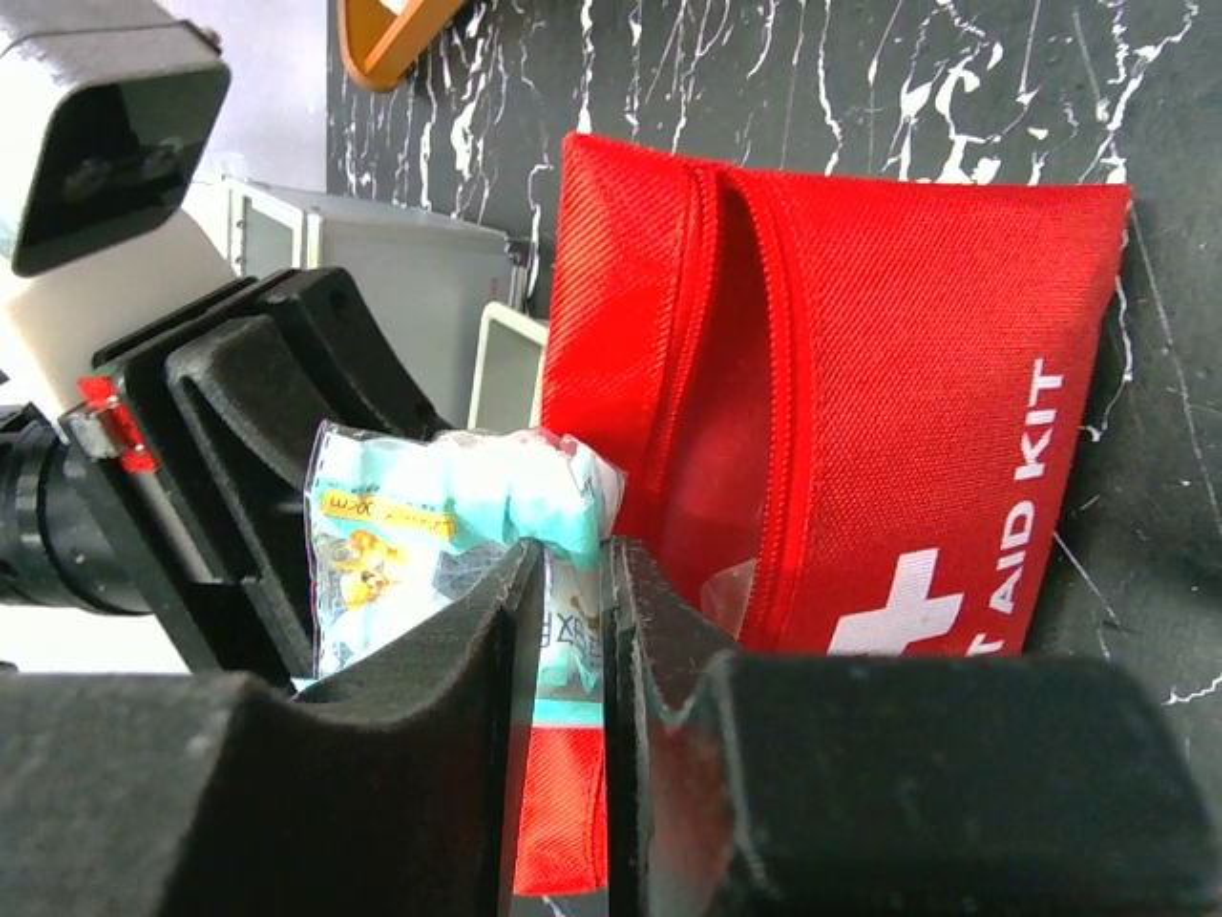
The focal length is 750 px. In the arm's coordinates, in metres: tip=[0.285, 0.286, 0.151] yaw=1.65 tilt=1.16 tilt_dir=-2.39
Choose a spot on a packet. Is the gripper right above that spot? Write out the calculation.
Packet: at (409, 520)
Going straight down, the gripper lands at: (571, 550)
Offset right in the picture ≈ -0.010 m
Offset up in the picture ≈ 0.007 m
Picture right, in the arm's axes = (cos(yaw), sin(yaw)) = (cos(1.65), sin(1.65)) = (-0.079, 0.997)
Picture up, in the arm's axes = (-sin(yaw), cos(yaw)) = (-0.997, -0.079)
Move = offset right × picture right + offset up × picture up = -0.010 × (-0.079, 0.997) + 0.007 × (-0.997, -0.079) = (-0.006, -0.011) m
New position = tip + move = (0.285, 0.286) + (-0.006, -0.011) = (0.279, 0.275) m
Distance to move = √((-0.006)² + (-0.011)²) = 0.013 m
Lined up (within 0.02 m)? 0.013 < 0.02, so yes
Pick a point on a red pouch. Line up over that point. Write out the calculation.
Red pouch: at (829, 373)
Going straight down, the gripper lands at: (571, 550)
Offset right in the picture ≈ 0.035 m
Offset up in the picture ≈ 0.034 m
Picture right, in the arm's axes = (cos(yaw), sin(yaw)) = (cos(1.65), sin(1.65)) = (-0.079, 0.997)
Picture up, in the arm's axes = (-sin(yaw), cos(yaw)) = (-0.997, -0.079)
Move = offset right × picture right + offset up × picture up = 0.035 × (-0.079, 0.997) + 0.034 × (-0.997, -0.079) = (-0.037, 0.032) m
New position = tip + move = (0.285, 0.286) + (-0.037, 0.032) = (0.248, 0.318) m
Distance to move = √((-0.037)² + 0.032²) = 0.049 m
Lined up to begin with (within 0.02 m)? 0.049 ≥ 0.02, so no
